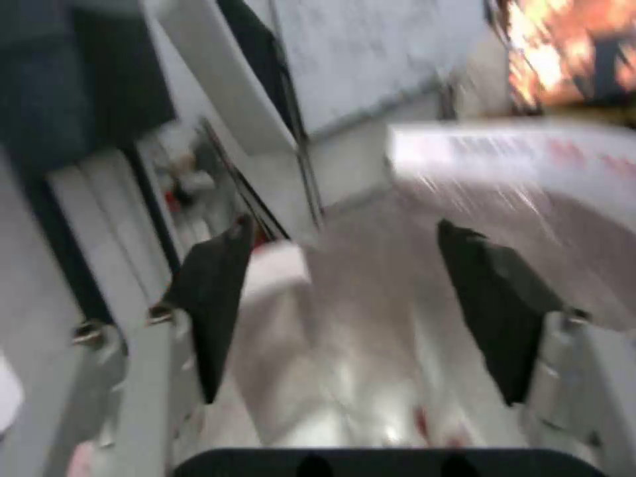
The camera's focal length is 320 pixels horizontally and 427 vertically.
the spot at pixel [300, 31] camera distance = 235.3 centimeters
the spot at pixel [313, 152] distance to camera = 279.8 centimeters
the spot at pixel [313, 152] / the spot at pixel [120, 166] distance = 179.1 centimeters
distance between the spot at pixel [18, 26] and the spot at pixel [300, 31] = 199.8 centimeters
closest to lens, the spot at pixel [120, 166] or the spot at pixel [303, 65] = the spot at pixel [120, 166]
